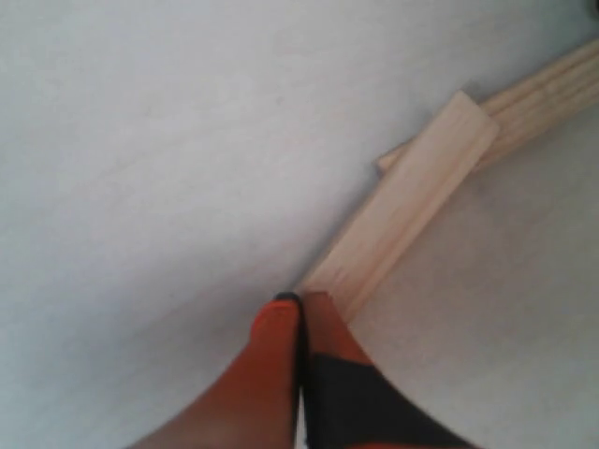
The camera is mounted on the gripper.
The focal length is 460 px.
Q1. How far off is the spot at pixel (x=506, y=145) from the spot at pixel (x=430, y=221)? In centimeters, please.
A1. approximately 3.4 cm

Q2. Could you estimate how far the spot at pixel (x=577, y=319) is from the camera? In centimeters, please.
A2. approximately 15.2 cm

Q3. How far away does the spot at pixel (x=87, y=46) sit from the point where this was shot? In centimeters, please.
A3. approximately 12.7 cm

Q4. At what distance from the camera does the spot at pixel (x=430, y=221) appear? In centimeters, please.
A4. approximately 14.4 cm

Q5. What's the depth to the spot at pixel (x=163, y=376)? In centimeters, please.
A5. approximately 12.4 cm

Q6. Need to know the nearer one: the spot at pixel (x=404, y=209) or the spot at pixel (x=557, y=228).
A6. the spot at pixel (x=404, y=209)

